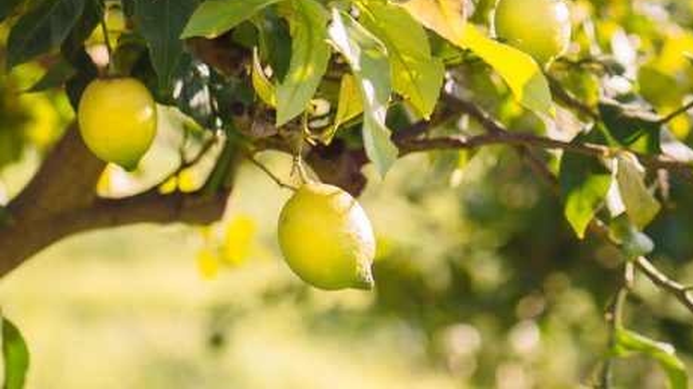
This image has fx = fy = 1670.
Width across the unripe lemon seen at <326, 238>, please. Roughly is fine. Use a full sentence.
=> Measured across, the unripe lemon seen at <326, 238> comes to 2 inches.
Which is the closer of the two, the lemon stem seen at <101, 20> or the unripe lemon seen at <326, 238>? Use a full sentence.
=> Measured from the camera, the closer of the lemon stem seen at <101, 20> and the unripe lemon seen at <326, 238> is the unripe lemon.
